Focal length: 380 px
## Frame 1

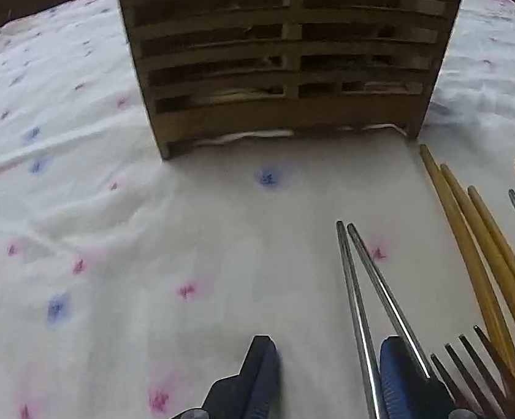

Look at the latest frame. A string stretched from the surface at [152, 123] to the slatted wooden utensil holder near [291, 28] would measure 8.2 cm.
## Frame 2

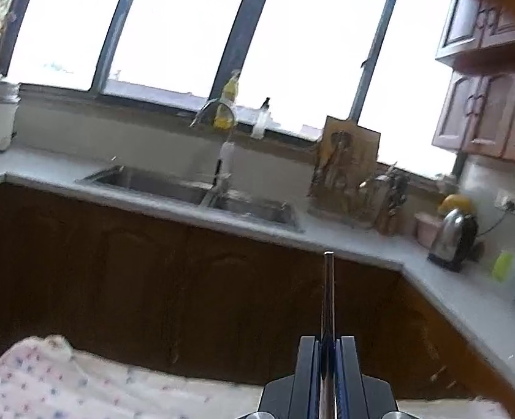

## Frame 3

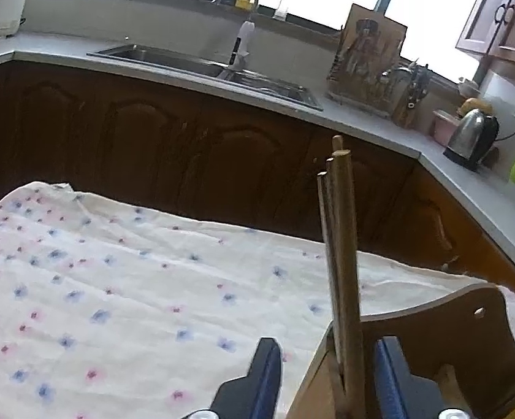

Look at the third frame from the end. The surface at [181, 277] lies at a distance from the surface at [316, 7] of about 12.8 cm.
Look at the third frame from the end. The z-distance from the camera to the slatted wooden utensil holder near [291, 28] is 15.7 cm.
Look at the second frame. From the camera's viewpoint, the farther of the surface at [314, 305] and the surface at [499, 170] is the surface at [499, 170].
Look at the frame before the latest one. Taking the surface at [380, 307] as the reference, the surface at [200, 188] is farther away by 28.8 cm.
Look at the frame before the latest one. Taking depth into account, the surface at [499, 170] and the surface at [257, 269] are 127.3 cm apart.
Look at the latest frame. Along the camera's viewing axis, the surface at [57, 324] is 28.2 cm out.
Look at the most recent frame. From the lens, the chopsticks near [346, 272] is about 11.2 cm away.
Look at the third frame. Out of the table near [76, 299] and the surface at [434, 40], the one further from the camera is the surface at [434, 40].
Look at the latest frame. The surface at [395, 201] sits 122.8 cm from the camera.
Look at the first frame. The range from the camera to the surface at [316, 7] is 14.9 cm.
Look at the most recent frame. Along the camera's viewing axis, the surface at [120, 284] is 34.9 cm out.
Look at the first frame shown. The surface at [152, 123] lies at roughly 18.8 cm from the camera.
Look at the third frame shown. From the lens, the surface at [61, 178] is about 113.3 cm away.
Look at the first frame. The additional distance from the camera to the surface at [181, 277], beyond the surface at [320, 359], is 2.7 cm.
